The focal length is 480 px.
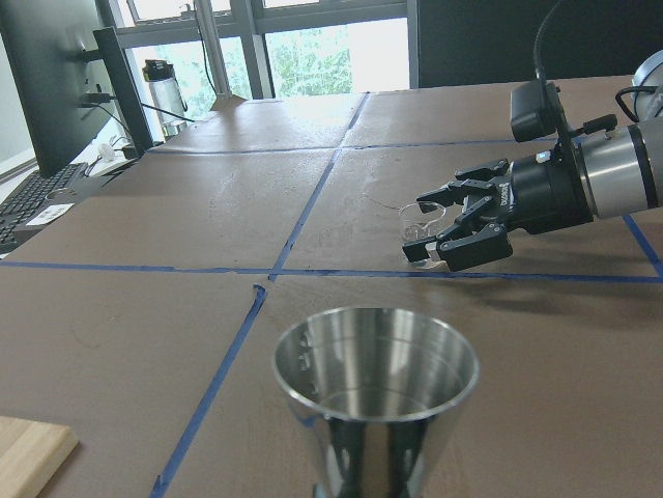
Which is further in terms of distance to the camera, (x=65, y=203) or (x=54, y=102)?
(x=65, y=203)

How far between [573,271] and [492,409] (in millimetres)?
205

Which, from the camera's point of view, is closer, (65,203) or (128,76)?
(65,203)

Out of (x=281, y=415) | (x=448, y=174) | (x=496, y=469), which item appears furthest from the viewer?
(x=448, y=174)

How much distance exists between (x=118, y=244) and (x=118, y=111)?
1.788 ft

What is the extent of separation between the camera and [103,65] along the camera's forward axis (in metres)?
1.047

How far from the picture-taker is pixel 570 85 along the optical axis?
105.5 cm

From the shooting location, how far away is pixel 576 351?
39.8cm

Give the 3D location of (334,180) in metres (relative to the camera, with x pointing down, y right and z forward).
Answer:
(-0.113, 0.004, 0.761)

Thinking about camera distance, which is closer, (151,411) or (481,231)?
(151,411)

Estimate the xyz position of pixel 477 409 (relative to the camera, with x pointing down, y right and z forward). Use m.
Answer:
(0.118, 0.109, 0.360)

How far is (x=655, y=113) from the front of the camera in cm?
41.5

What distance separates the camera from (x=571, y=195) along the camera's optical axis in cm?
40.7

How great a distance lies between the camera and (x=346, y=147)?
879mm

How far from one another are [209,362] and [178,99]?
3.212 feet

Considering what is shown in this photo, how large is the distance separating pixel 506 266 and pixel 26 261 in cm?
60.8

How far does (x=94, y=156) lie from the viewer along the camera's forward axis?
1.328 metres

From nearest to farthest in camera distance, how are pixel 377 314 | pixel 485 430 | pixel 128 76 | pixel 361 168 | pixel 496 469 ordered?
pixel 377 314, pixel 496 469, pixel 485 430, pixel 361 168, pixel 128 76

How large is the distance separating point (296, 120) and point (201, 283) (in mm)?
614

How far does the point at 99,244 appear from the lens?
66.4 centimetres

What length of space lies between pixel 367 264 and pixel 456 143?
1.284 feet

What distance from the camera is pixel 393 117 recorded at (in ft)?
3.282

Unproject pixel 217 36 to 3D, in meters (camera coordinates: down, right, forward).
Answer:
(-0.529, -0.283, 1.185)
